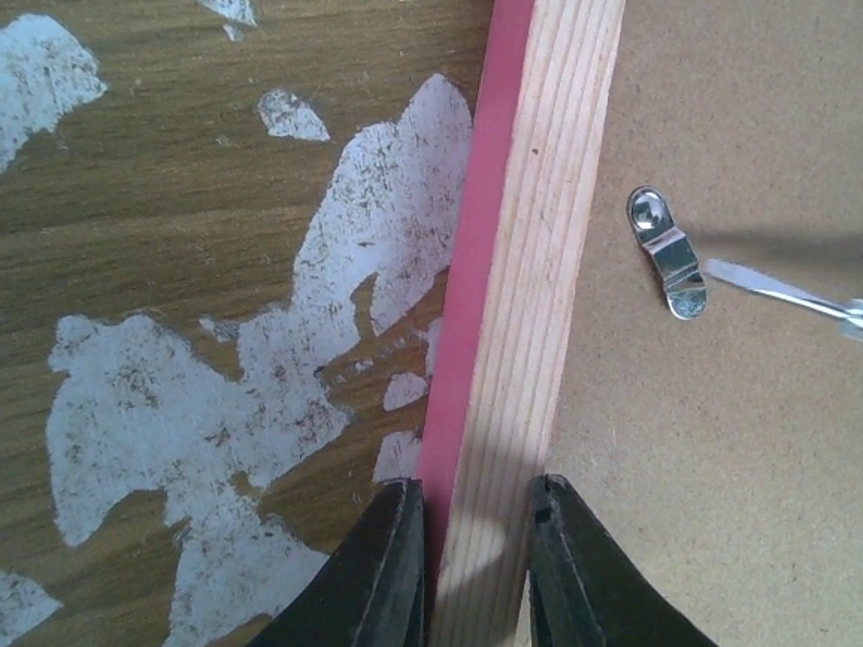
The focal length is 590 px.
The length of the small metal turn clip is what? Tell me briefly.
It measures roughly 26mm.
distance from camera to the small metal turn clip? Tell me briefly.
Its depth is about 105mm.
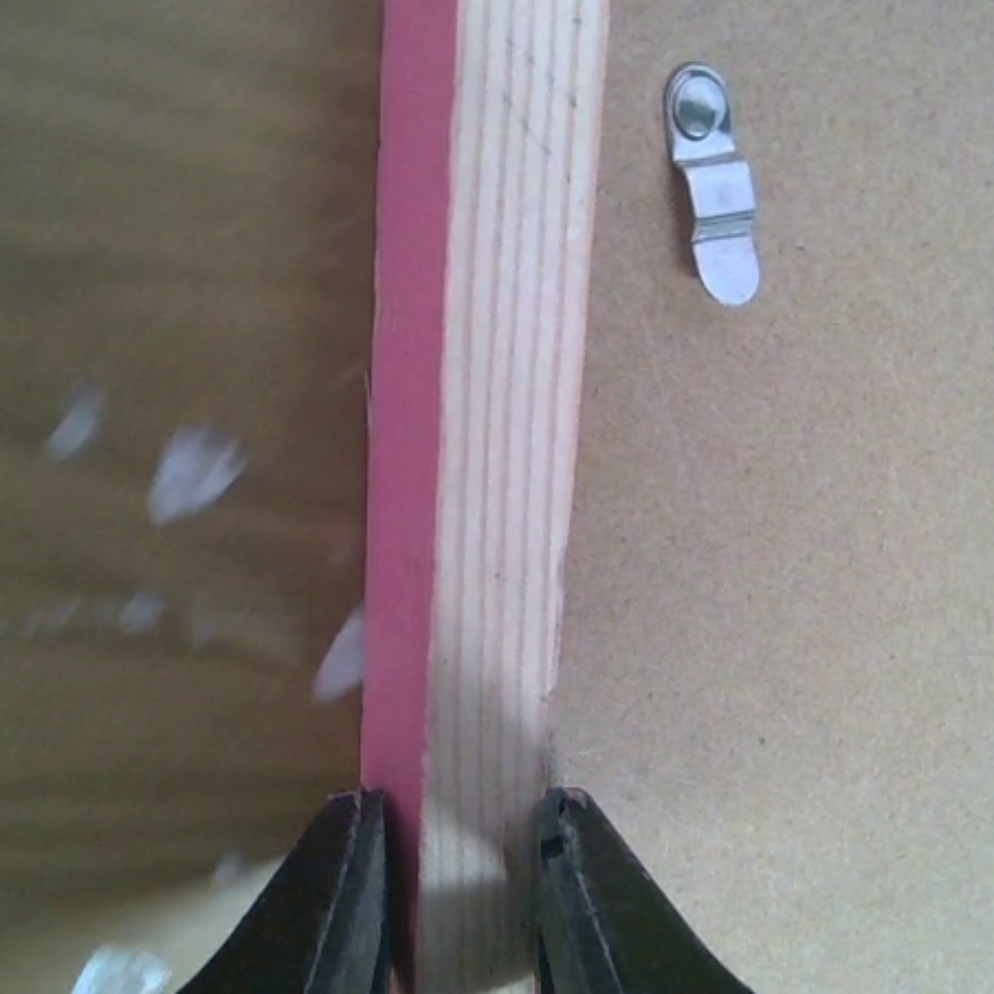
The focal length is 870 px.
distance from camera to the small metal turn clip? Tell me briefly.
Its depth is about 97mm.
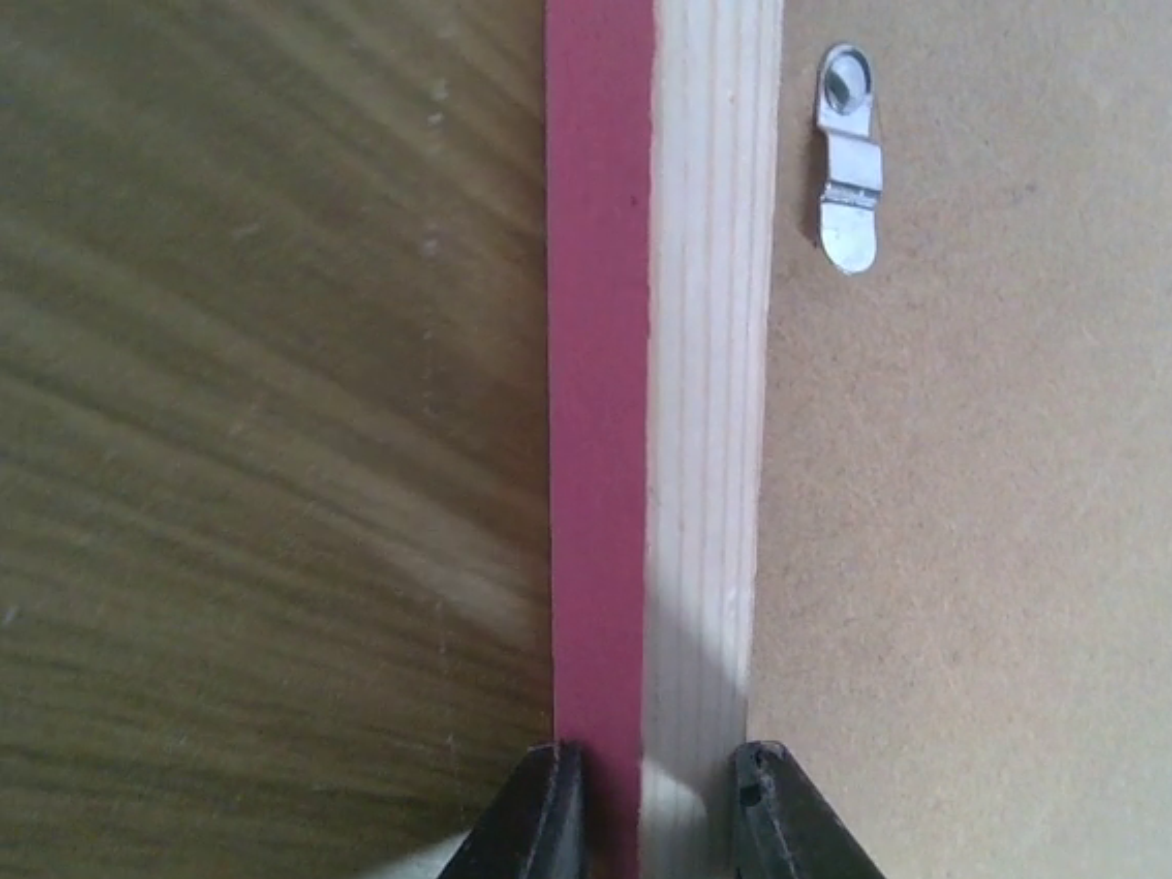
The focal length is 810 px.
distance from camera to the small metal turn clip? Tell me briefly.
Its depth is about 103mm.
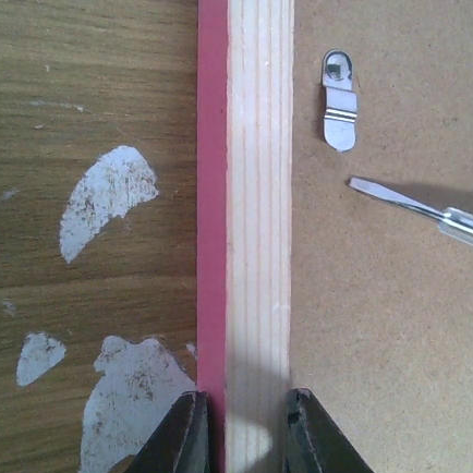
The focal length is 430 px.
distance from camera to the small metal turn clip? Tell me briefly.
Its depth is about 101mm.
